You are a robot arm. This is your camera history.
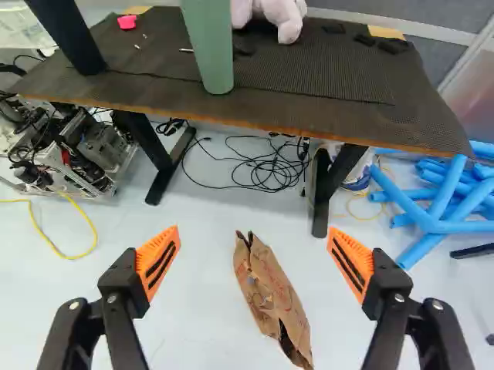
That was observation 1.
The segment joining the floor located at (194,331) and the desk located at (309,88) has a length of 919 millimeters.
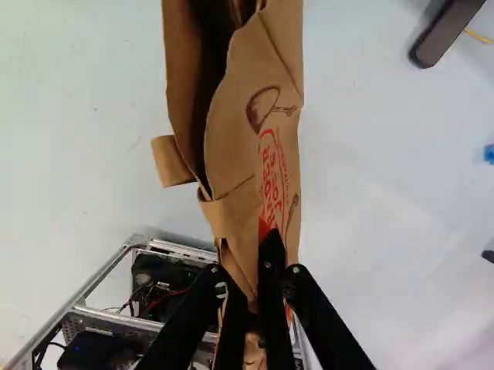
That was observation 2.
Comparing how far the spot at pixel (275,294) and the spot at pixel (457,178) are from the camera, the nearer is the spot at pixel (275,294).
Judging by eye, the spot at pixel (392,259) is 707 millimeters from the camera.
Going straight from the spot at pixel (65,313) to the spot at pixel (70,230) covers 457 millimeters.
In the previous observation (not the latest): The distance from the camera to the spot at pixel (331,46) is 552 millimeters.
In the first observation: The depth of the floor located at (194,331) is 720 millimeters.
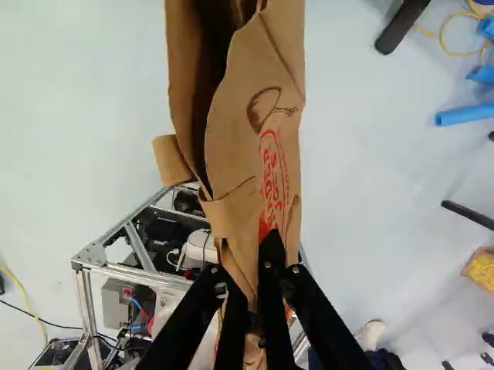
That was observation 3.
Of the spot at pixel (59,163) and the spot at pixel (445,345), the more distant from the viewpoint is the spot at pixel (445,345).
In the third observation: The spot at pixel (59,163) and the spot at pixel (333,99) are 1283 millimeters apart.
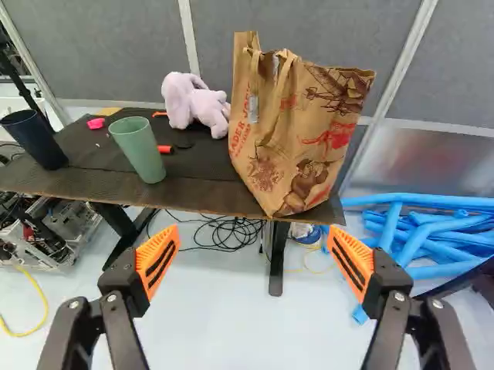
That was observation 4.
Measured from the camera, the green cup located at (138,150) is 456 millimeters away.
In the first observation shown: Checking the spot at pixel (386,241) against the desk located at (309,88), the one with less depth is the desk located at (309,88).
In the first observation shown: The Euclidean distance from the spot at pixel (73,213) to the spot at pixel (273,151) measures 1165 millimeters.
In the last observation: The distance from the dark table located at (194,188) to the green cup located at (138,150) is 163 millimeters.
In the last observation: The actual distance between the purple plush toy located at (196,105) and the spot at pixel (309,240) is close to 896 millimeters.
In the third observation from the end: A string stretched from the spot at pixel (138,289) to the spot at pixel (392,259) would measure 903 millimeters.
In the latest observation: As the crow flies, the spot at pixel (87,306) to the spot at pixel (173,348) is 917 millimeters.
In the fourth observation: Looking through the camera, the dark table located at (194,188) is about 530 millimeters away.
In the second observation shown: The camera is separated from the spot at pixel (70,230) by 675 millimeters.
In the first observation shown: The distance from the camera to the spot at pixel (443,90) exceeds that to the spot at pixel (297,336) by 310 millimeters.
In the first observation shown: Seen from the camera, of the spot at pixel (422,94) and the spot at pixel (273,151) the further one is the spot at pixel (273,151).
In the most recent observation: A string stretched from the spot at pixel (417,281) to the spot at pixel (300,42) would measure 1314 millimeters.
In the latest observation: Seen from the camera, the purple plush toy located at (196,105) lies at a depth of 683 millimeters.
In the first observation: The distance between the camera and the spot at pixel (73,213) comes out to 957 millimeters.
